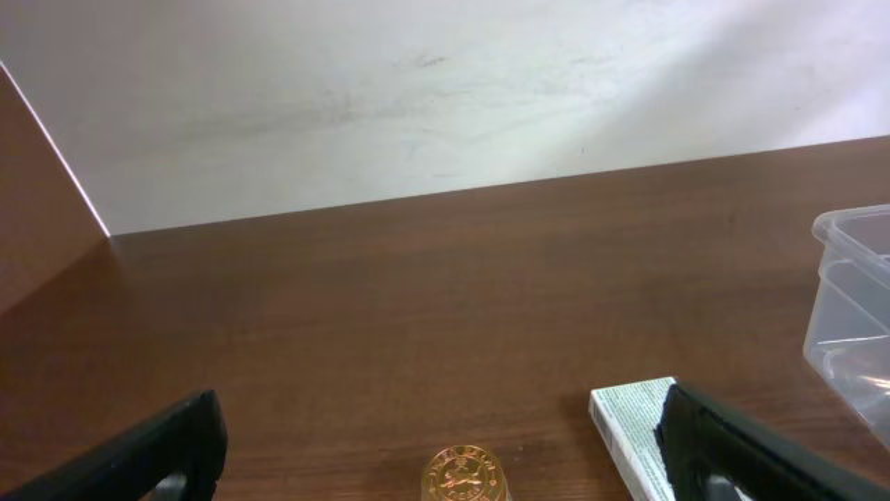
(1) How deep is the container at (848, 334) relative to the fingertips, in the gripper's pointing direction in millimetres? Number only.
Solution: 137
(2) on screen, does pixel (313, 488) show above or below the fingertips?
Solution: below
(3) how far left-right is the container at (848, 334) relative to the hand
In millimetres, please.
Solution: right: 229
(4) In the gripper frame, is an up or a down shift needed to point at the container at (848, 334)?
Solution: down
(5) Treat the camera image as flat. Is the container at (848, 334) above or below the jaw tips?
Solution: above
